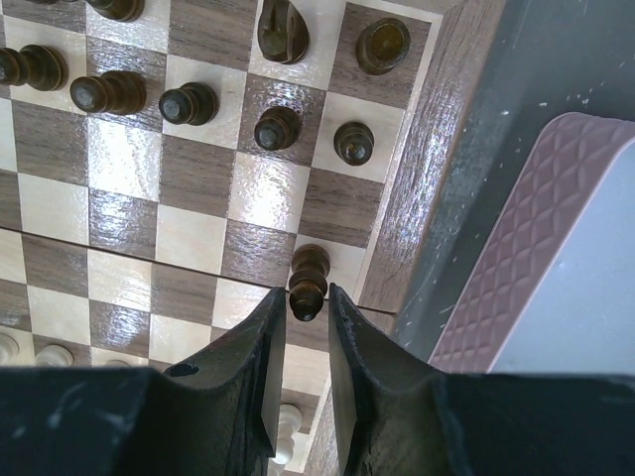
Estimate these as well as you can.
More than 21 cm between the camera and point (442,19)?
No
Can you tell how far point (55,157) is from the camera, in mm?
161 mm from the camera.
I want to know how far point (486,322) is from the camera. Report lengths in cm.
That's 17.1 cm.
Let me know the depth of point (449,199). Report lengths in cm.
18.5 cm.
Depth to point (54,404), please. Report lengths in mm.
It's 32 mm away.
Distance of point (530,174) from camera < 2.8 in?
No
